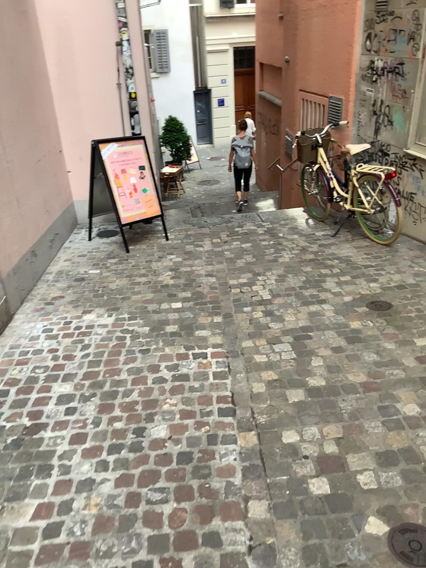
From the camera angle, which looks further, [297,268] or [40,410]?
[297,268]

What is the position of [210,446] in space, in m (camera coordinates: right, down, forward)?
(-0.01, 0.78, 2.18)

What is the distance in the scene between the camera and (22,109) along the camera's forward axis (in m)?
4.05

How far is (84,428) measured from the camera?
234 cm

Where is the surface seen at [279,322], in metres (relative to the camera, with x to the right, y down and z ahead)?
(0.47, 0.31, 3.29)

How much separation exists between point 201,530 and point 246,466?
0.37m

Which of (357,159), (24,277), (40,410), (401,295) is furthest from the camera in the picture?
(357,159)

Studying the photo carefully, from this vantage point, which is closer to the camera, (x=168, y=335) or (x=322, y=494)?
(x=322, y=494)

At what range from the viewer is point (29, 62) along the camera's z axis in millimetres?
4590

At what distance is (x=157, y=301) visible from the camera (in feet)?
12.2

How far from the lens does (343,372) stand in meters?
2.65

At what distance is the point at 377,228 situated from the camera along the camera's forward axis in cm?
461

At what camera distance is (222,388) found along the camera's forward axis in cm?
262

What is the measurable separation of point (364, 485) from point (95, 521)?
1.07 metres

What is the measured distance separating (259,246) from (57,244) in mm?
2086

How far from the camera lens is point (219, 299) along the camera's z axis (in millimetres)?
3701

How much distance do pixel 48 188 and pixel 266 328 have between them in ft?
9.18

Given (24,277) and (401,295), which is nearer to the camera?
(401,295)

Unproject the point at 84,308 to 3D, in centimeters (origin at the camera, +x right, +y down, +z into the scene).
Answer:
(-98, 24, 363)

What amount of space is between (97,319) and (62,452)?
1.37 meters

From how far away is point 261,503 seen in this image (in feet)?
6.07

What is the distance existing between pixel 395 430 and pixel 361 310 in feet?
4.18

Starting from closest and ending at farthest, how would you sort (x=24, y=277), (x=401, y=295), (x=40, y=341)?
1. (x=40, y=341)
2. (x=401, y=295)
3. (x=24, y=277)
